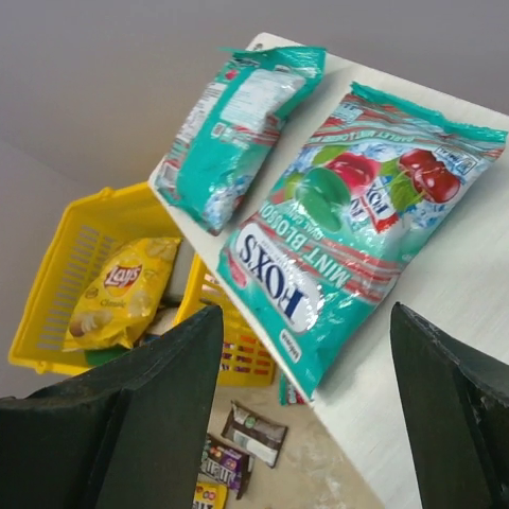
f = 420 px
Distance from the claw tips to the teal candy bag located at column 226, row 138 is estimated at 218 mm.
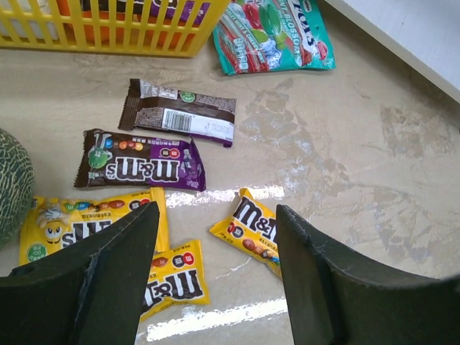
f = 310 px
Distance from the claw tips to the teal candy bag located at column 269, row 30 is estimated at 318 mm.
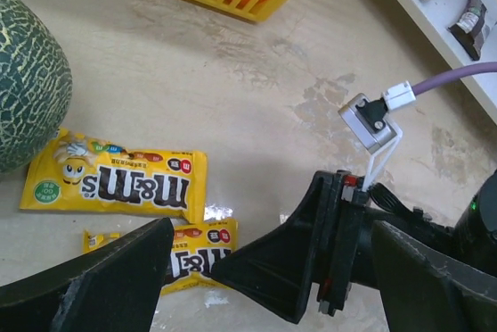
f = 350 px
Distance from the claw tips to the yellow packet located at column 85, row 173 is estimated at 178 mm.
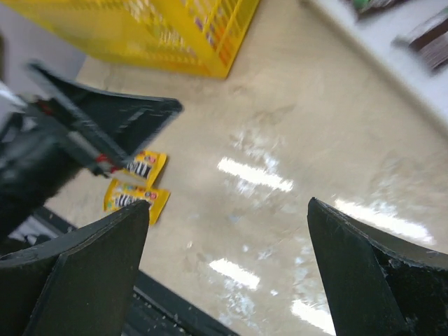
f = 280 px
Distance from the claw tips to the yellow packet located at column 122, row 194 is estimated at 387 mm.
